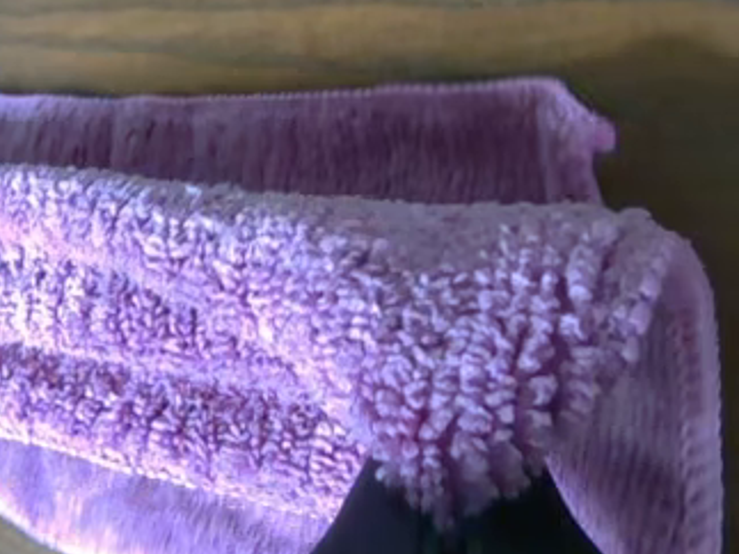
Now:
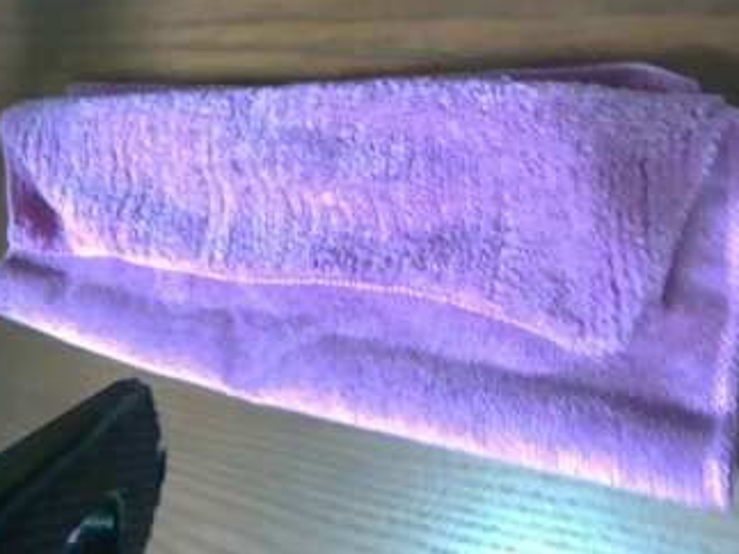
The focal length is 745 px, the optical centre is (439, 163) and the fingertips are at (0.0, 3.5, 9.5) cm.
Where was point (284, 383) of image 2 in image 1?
[89, 546]
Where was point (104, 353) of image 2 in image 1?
out of view
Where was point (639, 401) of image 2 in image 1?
out of view
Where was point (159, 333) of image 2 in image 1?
out of view
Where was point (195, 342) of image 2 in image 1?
out of view
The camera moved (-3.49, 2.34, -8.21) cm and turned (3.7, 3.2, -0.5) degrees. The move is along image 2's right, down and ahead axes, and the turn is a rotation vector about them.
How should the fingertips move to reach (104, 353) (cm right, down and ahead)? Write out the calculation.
In image 1: out of view, so can't triangulate
Estimated depth ≈ 28.4 cm
Right of the camera = (x - centre x) * depth / focal length = (104 - 439) * 28.4 / 745 = -12.8 cm
Down from the camera = (y - centre y) * depth / focal length = (353 - 163) * 28.4 / 745 = 7.2 cm
From the fingertips = (right, down, depth) - fingertips = (-12.8, 7.2, 28.4) - (0.0, 3.5, 9.5) = (-12.8, 3.7, 18.9) cm
Is that point where the fingertips would close? no
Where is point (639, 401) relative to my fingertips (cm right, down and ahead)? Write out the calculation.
In image 1: out of view, so can't triangulate
Estimated depth ≈ 18.8 cm
Right of the camera = (x - centre x) * depth / focal length = (639 - 439) * 18.8 / 745 = 5.0 cm
Down from the camera = (y - centre y) * depth / focal length = (401 - 163) * 18.8 / 745 = 6.0 cm
From the fingertips = (right, down, depth) - fingertips = (5.0, 6.0, 18.8) - (0.0, 3.5, 9.5) = (5.0, 2.5, 9.3) cm
Is that point where the fingertips would close? no
